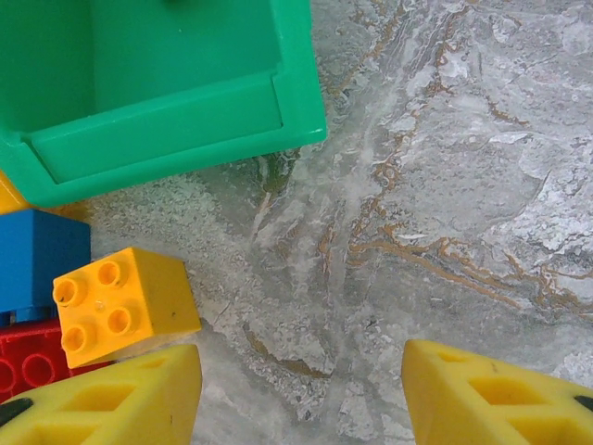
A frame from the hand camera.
Sideways and up-down adjustment to point the claw at the blue lego located at (44, 246), in centimeters? Answer: left: 10.2, then up: 0.3
Should the hand be moved left or right to match up with the green container located at (124, 93)? Answer: left
aligned with the red lego located at (31, 352) within 4 centimetres? Answer: no
Robot self-check: advance 12 centimetres in gripper direction; still short of the blue lego located at (44, 246)? Answer: no
